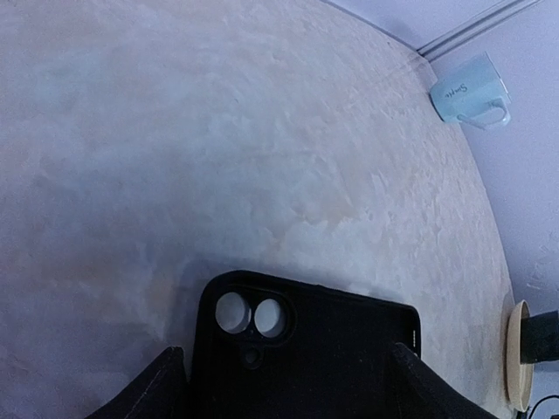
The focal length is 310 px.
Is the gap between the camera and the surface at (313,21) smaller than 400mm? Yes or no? Yes
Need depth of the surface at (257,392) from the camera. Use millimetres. 109
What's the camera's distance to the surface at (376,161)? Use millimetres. 224
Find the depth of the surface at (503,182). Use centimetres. 51.1
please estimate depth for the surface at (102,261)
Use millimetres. 91
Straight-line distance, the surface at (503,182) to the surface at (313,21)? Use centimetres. 51.4
